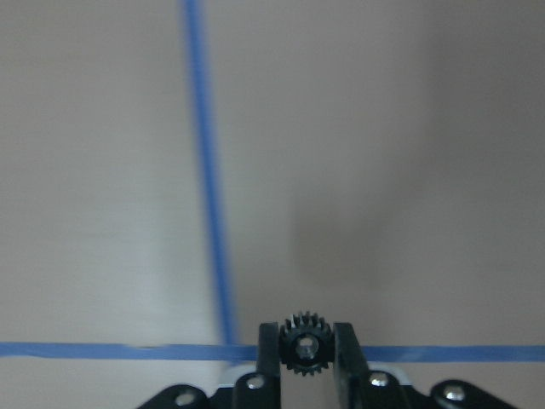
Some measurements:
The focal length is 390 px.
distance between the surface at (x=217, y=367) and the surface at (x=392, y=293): 11.3 cm
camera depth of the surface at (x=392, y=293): 22.3 cm
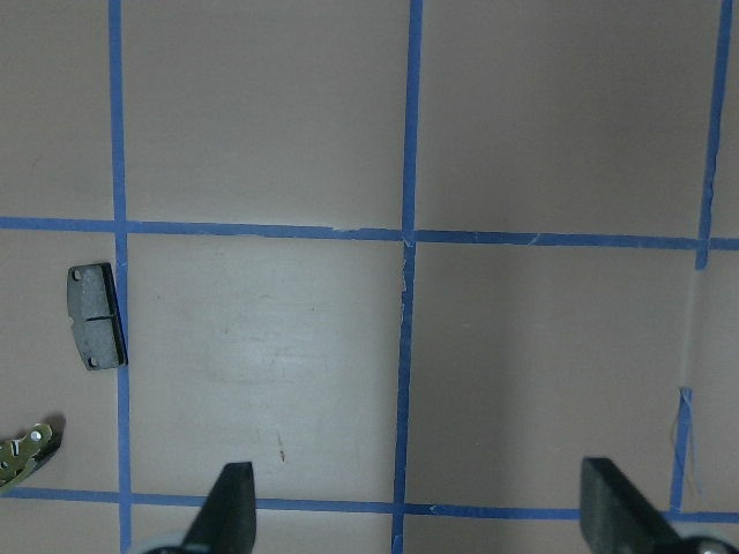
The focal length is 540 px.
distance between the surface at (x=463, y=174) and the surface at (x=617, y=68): 14.6 cm
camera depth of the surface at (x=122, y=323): 45.3 cm
